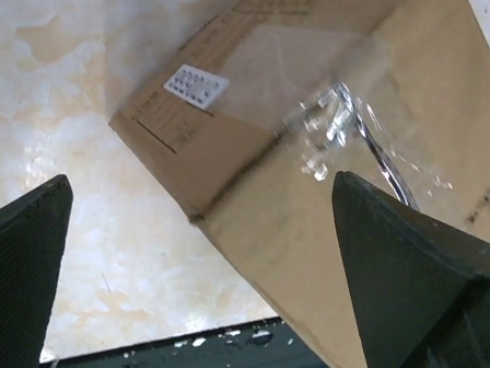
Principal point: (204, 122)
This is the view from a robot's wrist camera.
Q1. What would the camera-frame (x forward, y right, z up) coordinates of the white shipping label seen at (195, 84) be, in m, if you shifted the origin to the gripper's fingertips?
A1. (0.100, -0.005, 0.039)

